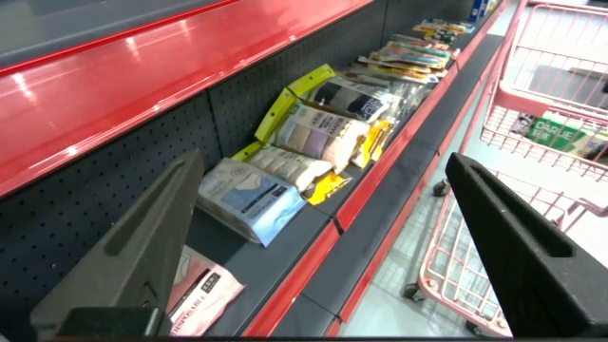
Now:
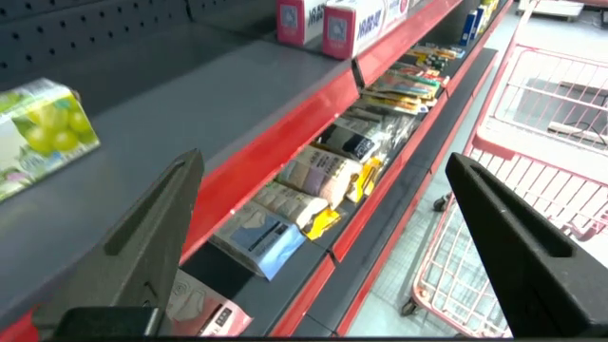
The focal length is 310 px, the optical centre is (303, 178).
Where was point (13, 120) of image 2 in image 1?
out of view
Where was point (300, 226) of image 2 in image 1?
[300, 188]
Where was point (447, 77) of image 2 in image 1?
[458, 49]
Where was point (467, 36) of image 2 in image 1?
[477, 12]
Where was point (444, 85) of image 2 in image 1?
[454, 56]
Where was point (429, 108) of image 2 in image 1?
[439, 79]
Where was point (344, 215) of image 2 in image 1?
[350, 180]
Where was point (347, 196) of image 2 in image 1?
[352, 160]
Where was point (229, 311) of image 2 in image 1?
[217, 276]
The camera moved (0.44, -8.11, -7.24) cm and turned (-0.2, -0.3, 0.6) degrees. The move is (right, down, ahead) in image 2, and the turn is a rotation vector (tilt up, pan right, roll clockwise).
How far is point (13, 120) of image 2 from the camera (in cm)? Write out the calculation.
In image 1: out of view, so can't triangulate
Estimated depth: about 19.0 cm
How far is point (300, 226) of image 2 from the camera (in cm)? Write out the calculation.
In image 1: (300, 188)
Lens distortion: small
Without the rotation = (300, 188) rotated by (0.2, 0.3, -0.6) degrees = (302, 187)
Shift in y = 187 - 226 = -39 px
Pixels from centre = 187 - 178 = 9 px
Depth = (focal length * move down - pixels from centre * move ahead) / shift = (310 * (-8.11) - 9 * (-7.24)) / (-39) = (-2514.1 - (-65.16)) / (-39) = -2448.94 / (-39) = 62.8 cm
